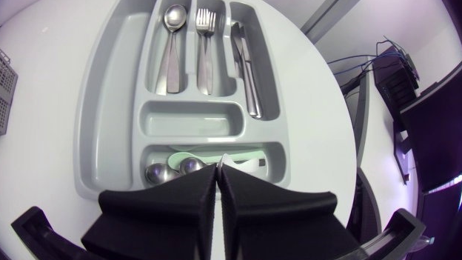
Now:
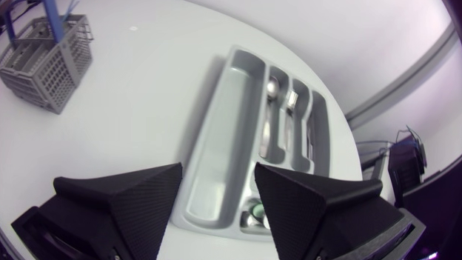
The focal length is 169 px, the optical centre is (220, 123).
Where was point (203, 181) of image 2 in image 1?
[105, 142]
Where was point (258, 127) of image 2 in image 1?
[141, 61]
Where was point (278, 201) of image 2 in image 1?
on the gripper
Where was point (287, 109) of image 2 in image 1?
[202, 31]
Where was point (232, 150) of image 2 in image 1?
[131, 97]
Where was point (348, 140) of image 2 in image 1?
[309, 53]
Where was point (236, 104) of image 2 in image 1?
[134, 48]
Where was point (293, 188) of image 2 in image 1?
on the gripper
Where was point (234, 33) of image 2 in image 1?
out of view
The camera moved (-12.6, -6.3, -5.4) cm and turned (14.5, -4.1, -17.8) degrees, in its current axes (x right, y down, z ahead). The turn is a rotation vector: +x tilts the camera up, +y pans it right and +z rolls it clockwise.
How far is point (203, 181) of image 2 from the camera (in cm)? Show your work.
Match in image 1: (105, 142)
Lens distortion: too large to triangulate
Depth by eye ≈ 24.9 cm
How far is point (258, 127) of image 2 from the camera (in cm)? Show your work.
Match in image 1: (141, 61)
Lens distortion: too large to triangulate
Depth by eye ≈ 26.8 cm
